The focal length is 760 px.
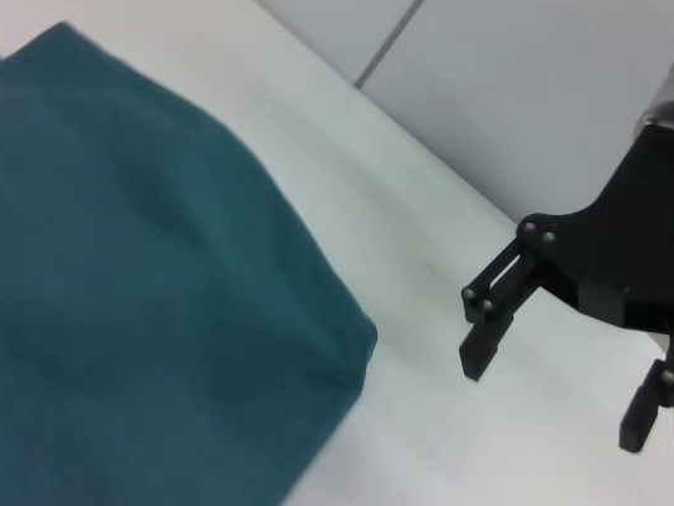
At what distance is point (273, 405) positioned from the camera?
1.161 feet

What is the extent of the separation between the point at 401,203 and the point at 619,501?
0.899 feet

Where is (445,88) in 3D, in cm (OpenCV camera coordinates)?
(10.7, -16.1, 75.4)

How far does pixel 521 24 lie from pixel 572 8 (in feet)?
0.15

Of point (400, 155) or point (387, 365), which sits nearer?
point (387, 365)

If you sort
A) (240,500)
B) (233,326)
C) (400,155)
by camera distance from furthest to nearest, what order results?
(400,155), (233,326), (240,500)

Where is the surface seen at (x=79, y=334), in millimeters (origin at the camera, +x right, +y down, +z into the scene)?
(-106, 34, 318)

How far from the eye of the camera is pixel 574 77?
70.6 cm

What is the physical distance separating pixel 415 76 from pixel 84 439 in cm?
56.3

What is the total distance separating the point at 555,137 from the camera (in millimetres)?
732

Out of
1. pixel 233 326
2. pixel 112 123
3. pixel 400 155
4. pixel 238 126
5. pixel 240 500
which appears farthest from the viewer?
pixel 400 155

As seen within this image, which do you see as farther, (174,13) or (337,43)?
(337,43)

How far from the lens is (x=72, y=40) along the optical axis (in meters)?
0.49

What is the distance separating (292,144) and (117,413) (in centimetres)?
32.5

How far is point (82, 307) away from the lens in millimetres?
330

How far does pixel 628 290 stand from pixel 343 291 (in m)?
0.19

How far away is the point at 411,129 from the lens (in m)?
0.78

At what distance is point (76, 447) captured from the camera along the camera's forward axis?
278 mm

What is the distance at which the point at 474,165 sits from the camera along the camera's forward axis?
0.77 m

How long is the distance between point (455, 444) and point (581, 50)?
0.43 m

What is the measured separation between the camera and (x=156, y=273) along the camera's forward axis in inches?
14.79

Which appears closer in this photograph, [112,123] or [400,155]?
[112,123]

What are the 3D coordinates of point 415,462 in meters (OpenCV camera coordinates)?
(0.040, 0.106, 0.386)
